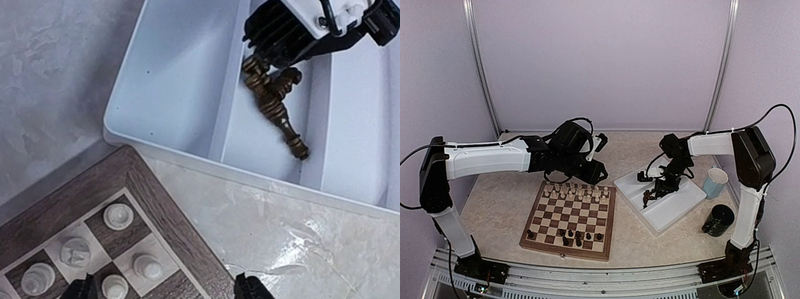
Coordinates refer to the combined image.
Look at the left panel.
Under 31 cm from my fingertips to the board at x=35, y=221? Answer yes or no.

yes

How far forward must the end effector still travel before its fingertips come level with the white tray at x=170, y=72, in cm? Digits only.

20.6

